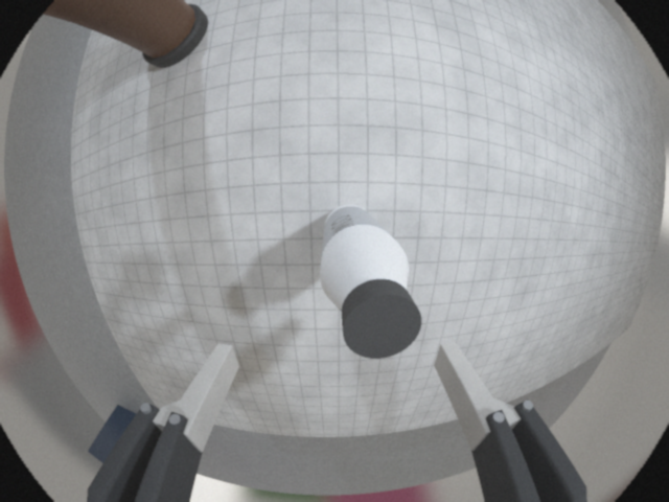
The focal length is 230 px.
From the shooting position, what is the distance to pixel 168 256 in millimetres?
240

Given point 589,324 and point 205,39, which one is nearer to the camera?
point 205,39

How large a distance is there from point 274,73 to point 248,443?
2599 mm

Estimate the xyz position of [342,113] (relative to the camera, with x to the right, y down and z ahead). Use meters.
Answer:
(0.008, -0.132, 0.197)

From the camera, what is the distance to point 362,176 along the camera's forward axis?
0.714 feet

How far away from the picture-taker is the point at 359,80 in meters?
0.186

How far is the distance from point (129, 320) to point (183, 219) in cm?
23.7

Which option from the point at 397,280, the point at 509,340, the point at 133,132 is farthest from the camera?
the point at 509,340

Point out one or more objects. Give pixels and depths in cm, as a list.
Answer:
- bottle [372, 302]: 7.7 cm

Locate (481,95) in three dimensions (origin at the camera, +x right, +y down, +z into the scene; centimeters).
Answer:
(16.6, -17.5, 18.6)

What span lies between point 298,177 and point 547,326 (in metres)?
0.497

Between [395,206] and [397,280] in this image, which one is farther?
[395,206]

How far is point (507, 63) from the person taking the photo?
0.547 ft

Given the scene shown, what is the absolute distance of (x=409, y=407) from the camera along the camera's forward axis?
33.6 cm

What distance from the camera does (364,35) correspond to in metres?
0.167

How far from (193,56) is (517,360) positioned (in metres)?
0.688

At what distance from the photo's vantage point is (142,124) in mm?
186

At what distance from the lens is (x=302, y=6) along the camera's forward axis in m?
0.152
